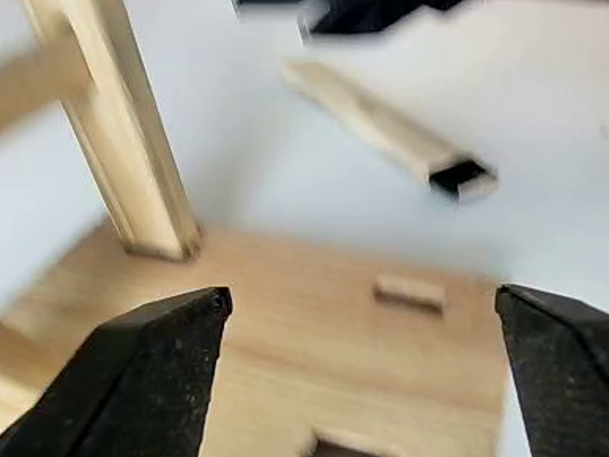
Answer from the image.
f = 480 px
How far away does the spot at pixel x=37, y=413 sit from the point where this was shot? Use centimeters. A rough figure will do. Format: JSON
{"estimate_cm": 6}
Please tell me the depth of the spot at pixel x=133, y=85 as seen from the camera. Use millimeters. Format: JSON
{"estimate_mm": 216}
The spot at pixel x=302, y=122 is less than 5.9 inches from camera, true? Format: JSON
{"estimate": false}
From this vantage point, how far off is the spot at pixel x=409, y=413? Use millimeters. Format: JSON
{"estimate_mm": 172}
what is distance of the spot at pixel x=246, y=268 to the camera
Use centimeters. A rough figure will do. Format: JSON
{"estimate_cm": 23}
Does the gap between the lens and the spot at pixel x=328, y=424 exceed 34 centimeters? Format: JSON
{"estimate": false}
